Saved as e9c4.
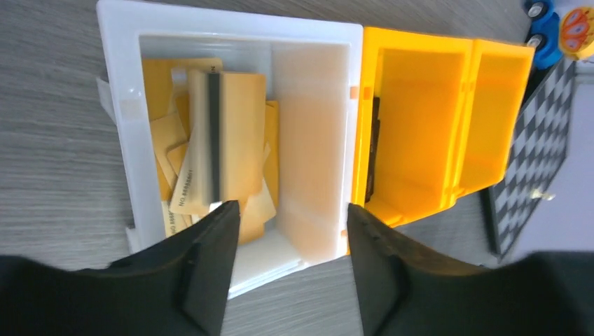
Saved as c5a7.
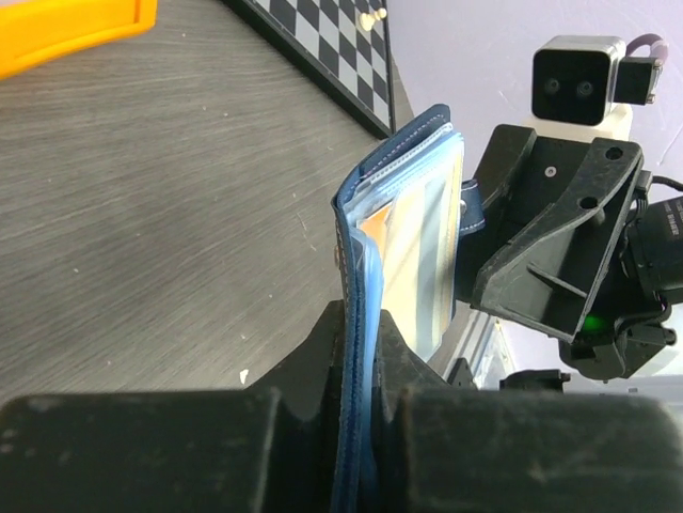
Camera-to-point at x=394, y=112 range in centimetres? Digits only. 60.0
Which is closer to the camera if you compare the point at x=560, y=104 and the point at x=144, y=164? point at x=560, y=104
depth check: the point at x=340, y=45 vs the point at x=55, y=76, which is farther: point at x=340, y=45
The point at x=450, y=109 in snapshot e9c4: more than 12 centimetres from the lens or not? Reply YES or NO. YES
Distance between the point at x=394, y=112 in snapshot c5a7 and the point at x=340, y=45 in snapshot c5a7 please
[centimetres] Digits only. 11.8
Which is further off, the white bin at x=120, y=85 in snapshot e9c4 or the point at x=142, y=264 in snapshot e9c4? white bin at x=120, y=85 in snapshot e9c4
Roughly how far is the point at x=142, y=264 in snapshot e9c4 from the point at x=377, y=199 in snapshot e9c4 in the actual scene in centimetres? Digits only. 26.9
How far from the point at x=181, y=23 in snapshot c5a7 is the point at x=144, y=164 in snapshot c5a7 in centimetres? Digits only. 13.1
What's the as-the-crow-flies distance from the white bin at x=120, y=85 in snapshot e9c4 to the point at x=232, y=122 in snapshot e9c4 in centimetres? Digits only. 9.5
